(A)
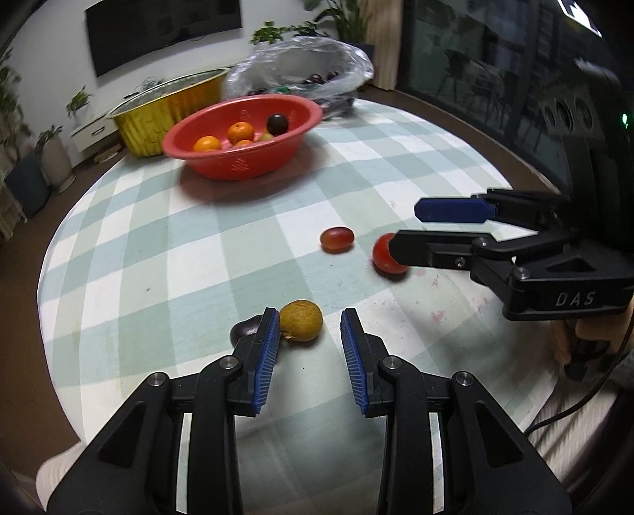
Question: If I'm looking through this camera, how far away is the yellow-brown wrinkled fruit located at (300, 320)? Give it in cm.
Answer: 13.7 cm

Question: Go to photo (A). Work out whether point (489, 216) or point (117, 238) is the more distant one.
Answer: Point (117, 238)

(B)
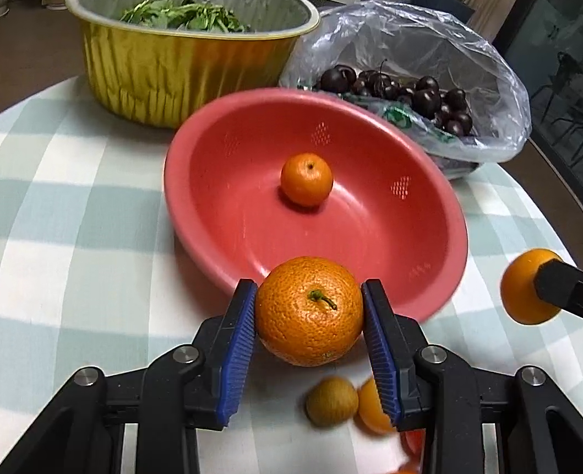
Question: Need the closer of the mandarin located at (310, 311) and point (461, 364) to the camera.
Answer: Point (461, 364)

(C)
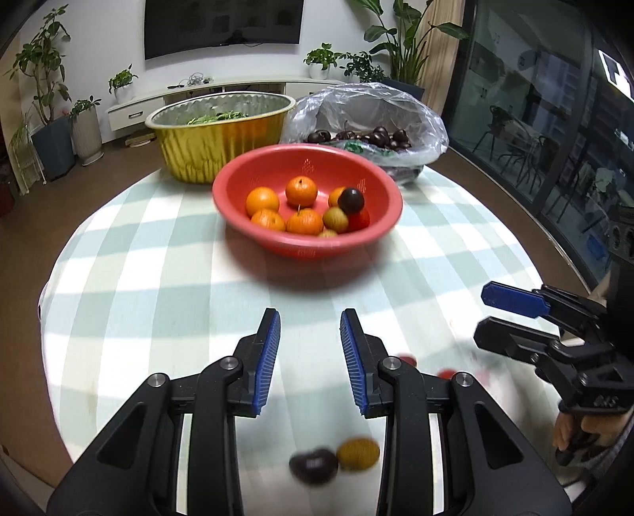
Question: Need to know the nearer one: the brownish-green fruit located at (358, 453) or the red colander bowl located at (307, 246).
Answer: The brownish-green fruit

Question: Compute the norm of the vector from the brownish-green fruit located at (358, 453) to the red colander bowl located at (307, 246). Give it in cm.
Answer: 14.8 cm

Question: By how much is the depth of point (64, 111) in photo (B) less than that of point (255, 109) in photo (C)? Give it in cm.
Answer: 16.7 cm

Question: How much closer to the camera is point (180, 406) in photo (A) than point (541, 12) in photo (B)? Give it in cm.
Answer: 167.0 cm

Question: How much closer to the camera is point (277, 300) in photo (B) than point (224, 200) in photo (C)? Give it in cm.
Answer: 10.1 cm

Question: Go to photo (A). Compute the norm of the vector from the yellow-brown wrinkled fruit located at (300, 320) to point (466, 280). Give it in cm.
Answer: 14.1 cm

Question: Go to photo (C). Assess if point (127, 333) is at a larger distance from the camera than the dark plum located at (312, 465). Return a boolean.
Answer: True

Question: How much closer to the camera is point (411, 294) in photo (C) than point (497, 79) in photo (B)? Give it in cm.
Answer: 5.4 cm

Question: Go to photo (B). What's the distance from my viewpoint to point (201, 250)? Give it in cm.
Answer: 15.0 cm

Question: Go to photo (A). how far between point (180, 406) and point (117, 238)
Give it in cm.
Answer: 23.9 cm

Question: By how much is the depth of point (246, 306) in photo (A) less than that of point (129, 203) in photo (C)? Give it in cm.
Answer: 12.1 cm

